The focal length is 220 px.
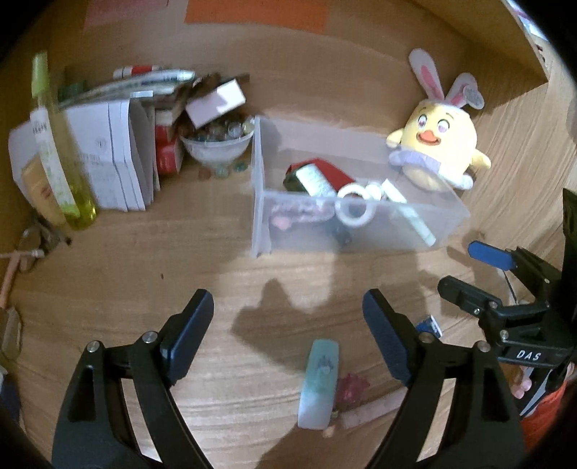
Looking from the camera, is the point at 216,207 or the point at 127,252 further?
the point at 216,207

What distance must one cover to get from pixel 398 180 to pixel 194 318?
0.38 m

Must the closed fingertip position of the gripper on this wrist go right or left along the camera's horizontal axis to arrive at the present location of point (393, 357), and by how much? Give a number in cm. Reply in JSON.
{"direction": "right", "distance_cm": 4.0}

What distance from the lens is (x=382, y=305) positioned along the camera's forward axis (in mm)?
91

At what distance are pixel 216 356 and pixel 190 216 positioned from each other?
6.01 inches

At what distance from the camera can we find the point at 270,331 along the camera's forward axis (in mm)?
164

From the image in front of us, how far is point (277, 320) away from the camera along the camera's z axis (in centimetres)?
17.1

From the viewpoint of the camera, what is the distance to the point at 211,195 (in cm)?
25.7

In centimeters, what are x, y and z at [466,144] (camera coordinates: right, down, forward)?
(30.4, -15.2, 26.4)

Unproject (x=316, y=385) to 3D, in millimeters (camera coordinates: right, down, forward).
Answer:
(20, 105, 127)

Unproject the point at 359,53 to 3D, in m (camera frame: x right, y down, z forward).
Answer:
(0.118, -0.298, 0.264)

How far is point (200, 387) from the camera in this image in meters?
0.12

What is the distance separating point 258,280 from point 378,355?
0.13 meters

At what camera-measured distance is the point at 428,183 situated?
0.914 feet

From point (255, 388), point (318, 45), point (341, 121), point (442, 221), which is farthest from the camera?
point (341, 121)

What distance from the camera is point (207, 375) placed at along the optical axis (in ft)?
0.43

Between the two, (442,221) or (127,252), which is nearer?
(127,252)

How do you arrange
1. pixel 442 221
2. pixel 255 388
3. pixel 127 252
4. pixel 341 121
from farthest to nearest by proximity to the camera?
pixel 341 121, pixel 442 221, pixel 127 252, pixel 255 388

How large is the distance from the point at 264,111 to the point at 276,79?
5.8 cm

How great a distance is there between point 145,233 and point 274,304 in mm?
155

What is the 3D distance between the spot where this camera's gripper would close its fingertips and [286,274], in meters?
0.07

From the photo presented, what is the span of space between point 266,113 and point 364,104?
182mm

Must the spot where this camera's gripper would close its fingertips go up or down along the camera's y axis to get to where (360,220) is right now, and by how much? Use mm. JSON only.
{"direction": "up", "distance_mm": 46}

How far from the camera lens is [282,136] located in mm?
277

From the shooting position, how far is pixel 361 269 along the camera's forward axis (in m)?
0.22

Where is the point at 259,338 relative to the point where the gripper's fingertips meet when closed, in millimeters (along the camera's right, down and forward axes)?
(-22, 48, 27)

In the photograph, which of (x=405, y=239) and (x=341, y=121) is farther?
(x=341, y=121)
